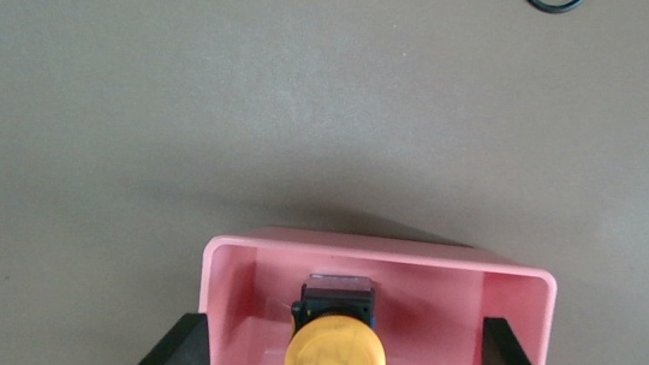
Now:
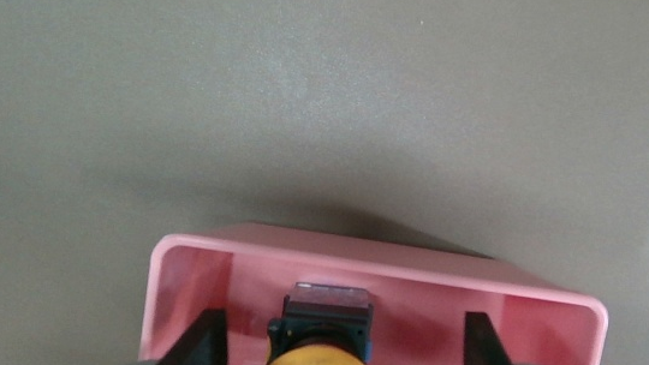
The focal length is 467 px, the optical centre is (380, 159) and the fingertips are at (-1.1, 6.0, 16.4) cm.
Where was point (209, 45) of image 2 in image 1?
[229, 80]
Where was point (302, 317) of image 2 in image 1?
[318, 299]
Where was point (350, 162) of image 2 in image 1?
[350, 173]
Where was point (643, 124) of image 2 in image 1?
[592, 130]
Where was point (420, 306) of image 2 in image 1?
[413, 289]
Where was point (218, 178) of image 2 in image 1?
[241, 190]
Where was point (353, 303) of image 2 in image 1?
[358, 287]
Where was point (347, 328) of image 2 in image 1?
[355, 306]
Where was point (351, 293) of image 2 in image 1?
[356, 281]
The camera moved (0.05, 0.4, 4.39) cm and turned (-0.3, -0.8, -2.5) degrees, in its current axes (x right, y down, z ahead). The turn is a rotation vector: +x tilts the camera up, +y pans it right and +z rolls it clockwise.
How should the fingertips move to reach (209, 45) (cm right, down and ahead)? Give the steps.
Same point in image 1: (229, 80)
Lens distortion: small
Without the rotation = (229, 80) rotated by (0.3, 0.8, 2.5) degrees = (240, 71)
Shift in x = 240 − 209 = 31 px
Pixels from centre = 240 − 380 = -140 px
Depth = (focal length × move right − pixels from centre × move ahead) / shift = (467 × 0.05 − (-140) × 4.39) / 31 = (23.35 − (-614.6)) / 31 = 637.95 / 31 = 20.6 cm
Right of the camera = (x − centre x) × depth / focal length = (209 − 380) × 20.6 / 467 = -7.5 cm
Down from the camera = (y − centre y) × depth / focal length = (45 − 159) × 20.6 / 467 = -5.0 cm
From the fingertips = (right, down, depth) − fingertips = (-7.5, -5.0, 20.6) − (-1.1, 6.0, 16.4) = (-6.4, -11.0, 4.2) cm
Would closing now pinch that exact spot? no
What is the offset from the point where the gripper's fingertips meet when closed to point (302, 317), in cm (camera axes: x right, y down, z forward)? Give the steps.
Same point in image 1: (318, 299)
Lens distortion: small
Without the rotation = (318, 299) rotated by (0.3, 0.8, 2.5) degrees = (319, 293)
Shift in y = 293 − 317 = -24 px
Pixels from centre = 293 − 159 = 134 px
Depth = (focal length × move down − pixels from centre × move ahead) / shift = (467 × 0.4 − 134 × 4.39) / (-24) = (186.8 − 588.26) / (-24) = -401.46 / (-24) = 16.7 cm
Right of the camera = (x − centre x) × depth / focal length = (302 − 380) × 16.7 / 467 = -2.8 cm
Down from the camera = (y − centre y) × depth / focal length = (317 − 159) × 16.7 / 467 = 5.7 cm
From the fingertips = (right, down, depth) − fingertips = (-2.8, 5.7, 16.7) − (-1.1, 6.0, 16.4) = (-1.7, -0.3, 0.3) cm
Would closing now pinch that exact spot? yes
